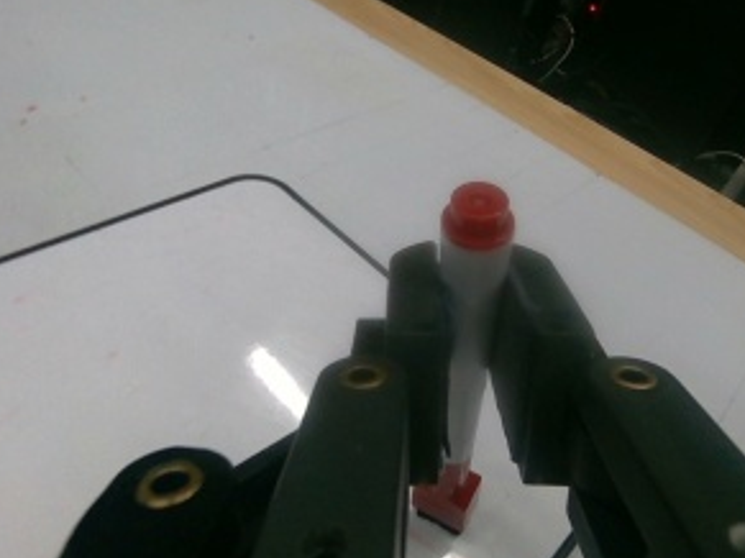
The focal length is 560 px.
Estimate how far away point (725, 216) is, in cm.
36.5
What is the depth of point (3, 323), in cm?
18.3
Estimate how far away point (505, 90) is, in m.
0.433
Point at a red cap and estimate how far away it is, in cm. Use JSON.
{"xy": [477, 218], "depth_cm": 8.6}
